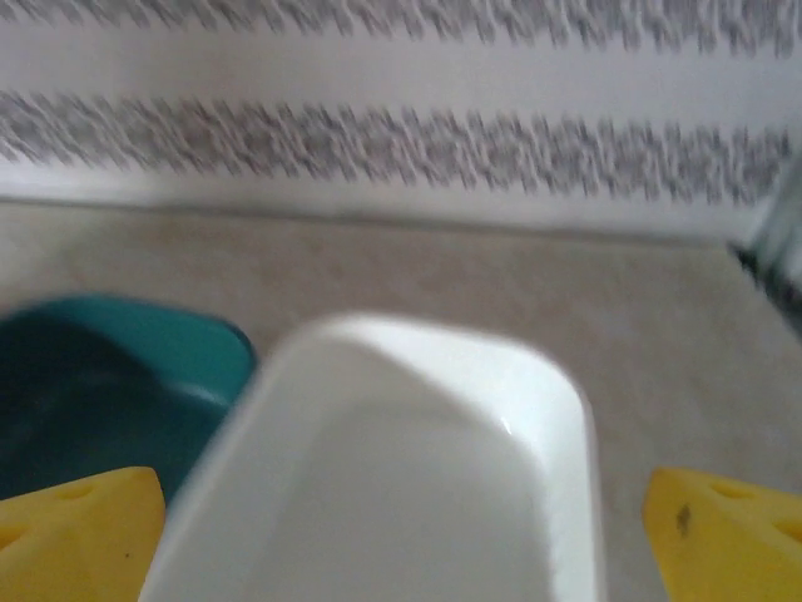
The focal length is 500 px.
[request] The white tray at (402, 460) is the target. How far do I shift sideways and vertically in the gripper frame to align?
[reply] Move the gripper 1 millimetre to the right and 133 millimetres down.
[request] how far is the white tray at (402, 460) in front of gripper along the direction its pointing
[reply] About 150 millimetres, forward only.
